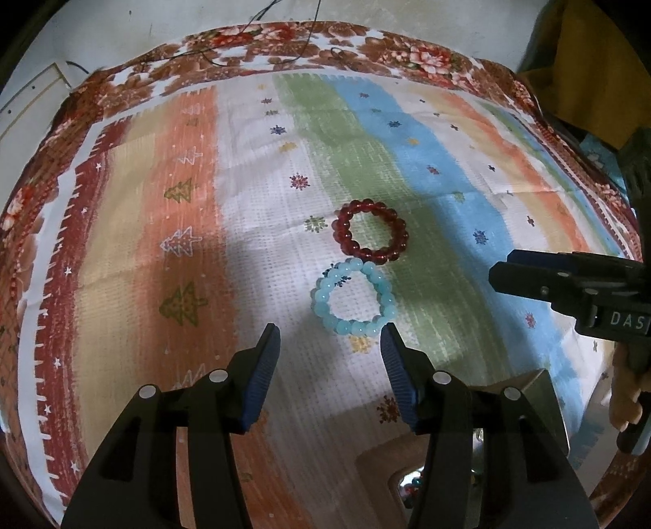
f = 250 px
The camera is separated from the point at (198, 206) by 226 mm.
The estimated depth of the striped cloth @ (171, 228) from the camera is 210 mm.
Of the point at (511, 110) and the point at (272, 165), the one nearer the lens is the point at (272, 165).
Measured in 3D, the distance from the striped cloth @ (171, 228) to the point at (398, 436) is 273 mm.
